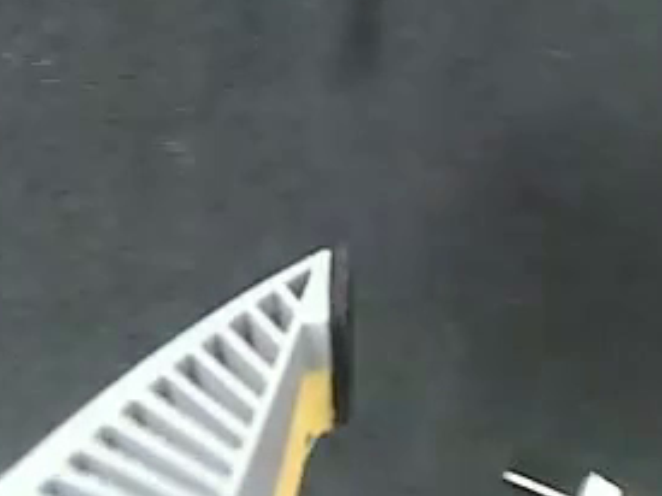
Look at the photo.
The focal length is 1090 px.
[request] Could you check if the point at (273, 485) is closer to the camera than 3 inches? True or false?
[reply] false
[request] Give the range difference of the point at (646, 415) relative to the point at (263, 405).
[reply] ~4.2 inches
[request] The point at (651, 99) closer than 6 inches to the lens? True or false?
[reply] false
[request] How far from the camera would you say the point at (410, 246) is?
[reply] ~8.4 inches
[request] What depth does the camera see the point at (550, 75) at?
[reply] ~8.7 inches
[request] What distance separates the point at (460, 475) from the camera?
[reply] ~8.2 inches
